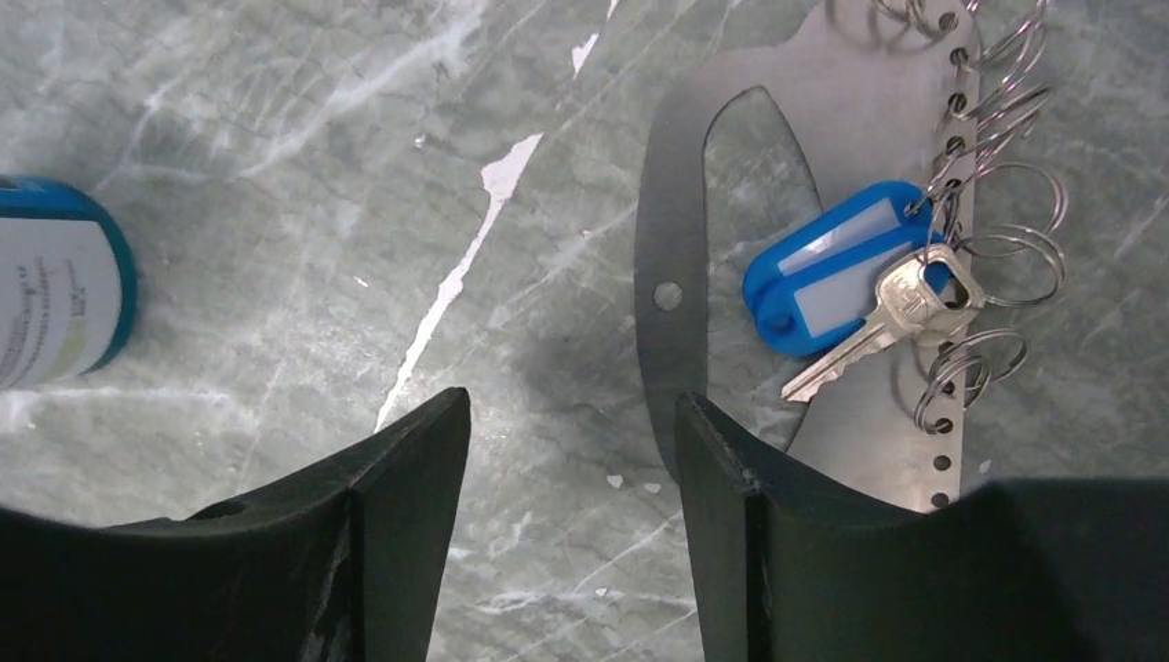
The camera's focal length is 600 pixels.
Query: To keep a napkin apart from the small metal key at (911, 313), which side of the photo, left or right, should it be placed on?
Result: Left.
Query: In normalised coordinates running from -1 at the right edge to +1 at the left edge, is the small metal key at (911, 313)'s horizontal coordinate positive or negative?
Result: Negative.
